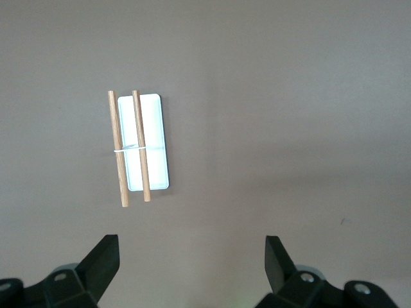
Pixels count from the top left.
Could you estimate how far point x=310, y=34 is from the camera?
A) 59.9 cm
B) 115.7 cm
A)
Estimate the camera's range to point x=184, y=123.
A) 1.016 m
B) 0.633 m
B)
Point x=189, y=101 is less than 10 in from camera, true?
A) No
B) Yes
A)
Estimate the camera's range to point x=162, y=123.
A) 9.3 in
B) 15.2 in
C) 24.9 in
C)
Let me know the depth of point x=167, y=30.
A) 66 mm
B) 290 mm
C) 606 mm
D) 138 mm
C)
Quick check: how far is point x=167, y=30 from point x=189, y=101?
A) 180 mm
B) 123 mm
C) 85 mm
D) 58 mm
A)
